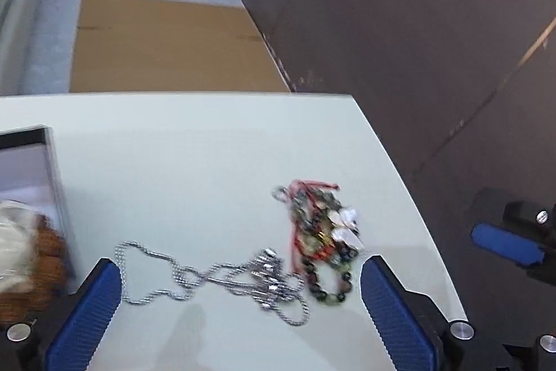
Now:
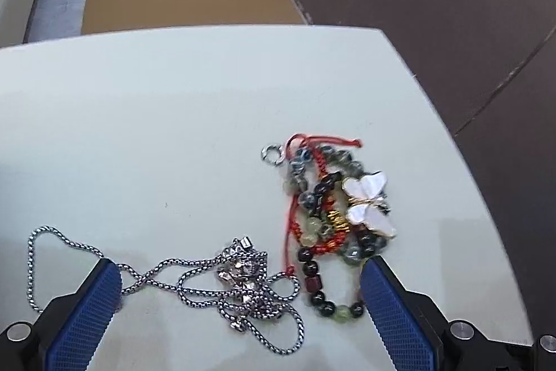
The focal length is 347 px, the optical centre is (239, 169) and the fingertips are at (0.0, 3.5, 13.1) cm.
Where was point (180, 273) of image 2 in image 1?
[228, 273]
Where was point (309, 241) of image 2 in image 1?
[309, 251]
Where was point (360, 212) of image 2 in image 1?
[339, 233]
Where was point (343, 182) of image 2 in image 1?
[328, 213]
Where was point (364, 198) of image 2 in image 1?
[342, 224]
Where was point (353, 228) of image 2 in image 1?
[336, 243]
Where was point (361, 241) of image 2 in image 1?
[341, 252]
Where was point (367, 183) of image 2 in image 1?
[344, 214]
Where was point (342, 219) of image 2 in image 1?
[328, 238]
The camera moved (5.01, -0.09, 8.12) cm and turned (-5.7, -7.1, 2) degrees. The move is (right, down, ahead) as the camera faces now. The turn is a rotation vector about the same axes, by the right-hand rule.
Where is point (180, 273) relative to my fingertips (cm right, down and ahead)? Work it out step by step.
Same point in image 1: (228, 273)
Lens distortion: small
Corrected for the turn = (228, 273) rotated by (5.7, 7.1, -2) degrees = (274, 236)
Parallax in x = 274 - 180 = 94 px
Pixels from centre = 274 - 239 = 35 px
Depth = (focal length * move right - pixels from centre * move ahead) / parallax = (347 * 5.01 - 35 * 8.12) / 94 = (1738.47 - 284.2) / 94 = 1454.27 / 94 = 15.5 cm
Right of the camera ≈ -2.7 cm
Down from the camera ≈ 4.9 cm
From the fingertips = (right, down, depth) - fingertips = (-2.7, 4.9, 15.5) - (0.0, 3.5, 13.1) = (-2.7, 1.4, 2.4) cm
If I closed now, would that point be between the fingertips? no
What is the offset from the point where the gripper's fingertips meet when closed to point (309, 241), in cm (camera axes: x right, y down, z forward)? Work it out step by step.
Same point in image 1: (309, 251)
Lens distortion: small
Corrected for the turn = (309, 251) rotated by (5.7, 7.1, -2) degrees = (356, 214)
Parallax in x = 356 - 309 = 47 px
Pixels from centre = 356 - 239 = 117 px
Depth = (focal length * move right - pixels from centre * move ahead) / parallax = (347 * 5.01 - 117 * 8.12) / 47 = (1738.47 - 950.04) / 47 = 788.43 / 47 = 16.8 cm
Right of the camera ≈ 3.5 cm
Down from the camera ≈ 3.6 cm
From the fingertips = (right, down, depth) - fingertips = (3.5, 3.6, 16.8) - (0.0, 3.5, 13.1) = (3.5, 0.1, 3.7) cm
If I closed now, would that point be between the fingertips? no
